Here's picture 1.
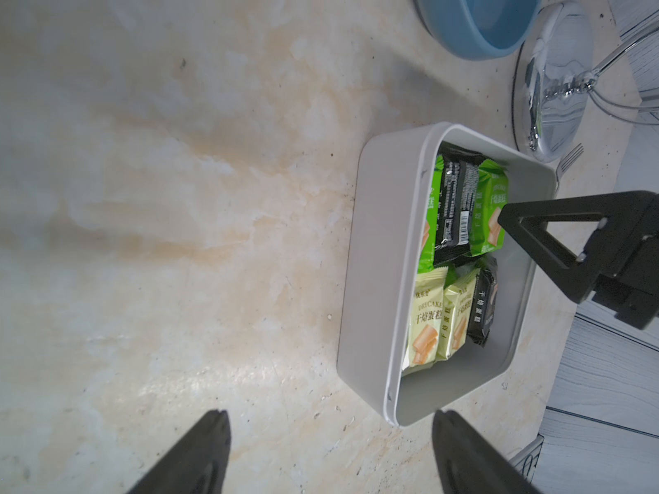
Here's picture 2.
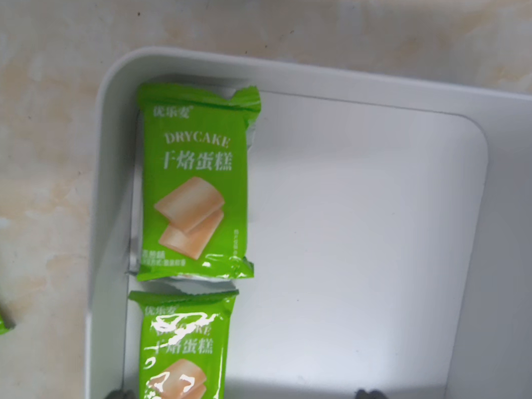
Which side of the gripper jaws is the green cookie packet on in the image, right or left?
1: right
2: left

2

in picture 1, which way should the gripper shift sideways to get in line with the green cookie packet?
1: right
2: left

1

